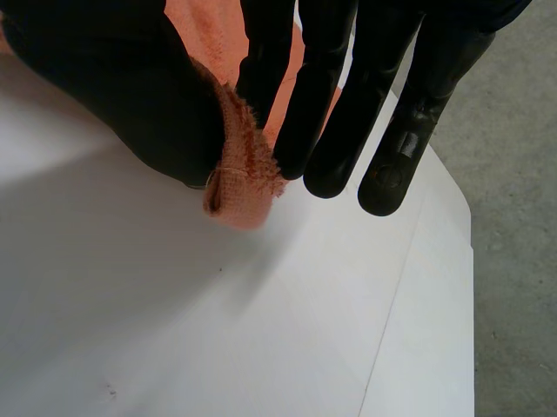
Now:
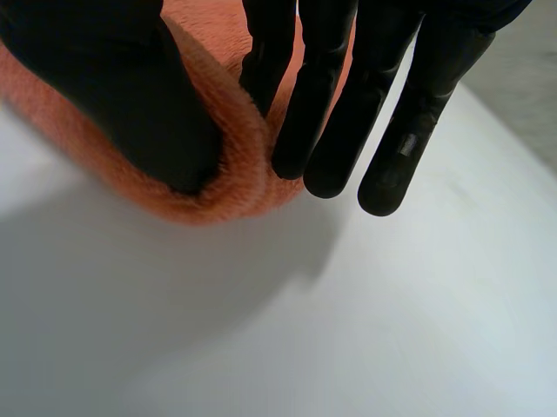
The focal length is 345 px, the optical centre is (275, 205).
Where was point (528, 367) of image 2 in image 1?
[337, 307]
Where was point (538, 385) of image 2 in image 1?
[340, 320]
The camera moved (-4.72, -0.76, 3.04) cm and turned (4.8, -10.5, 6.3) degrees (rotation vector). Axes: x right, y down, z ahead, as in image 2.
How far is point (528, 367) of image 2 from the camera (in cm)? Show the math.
Match in image 1: (337, 307)
Lens distortion: small
Corrected for the turn = (337, 307) rotated by (-4.8, 10.5, -6.3) degrees = (422, 334)
Shift in x = 422 − 528 = -106 px
Pixels from centre = 422 − 275 = 147 px
Depth = (focal length × move right − pixels from centre × move ahead) ÷ shift = (345 × (-4.72) − 147 × 3.04) ÷ (-106) = (-1628.4 − 446.88) ÷ (-106) = -2075.28 ÷ (-106) = 19.6 cm
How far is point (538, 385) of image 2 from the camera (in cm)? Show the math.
Match in image 1: (340, 320)
Lens distortion: small
Corrected for the turn = (340, 320) rotated by (-4.8, 10.5, -6.3) degrees = (427, 349)
Shift in x = 427 − 538 = -111 px
Pixels from centre = 427 − 275 = 152 px
Depth = (focal length × move right − pixels from centre × move ahead) ÷ shift = (345 × (-4.72) − 152 × 3.04) ÷ (-111) = (-1628.4 − 462.08) ÷ (-111) = -2090.48 ÷ (-111) = 18.8 cm
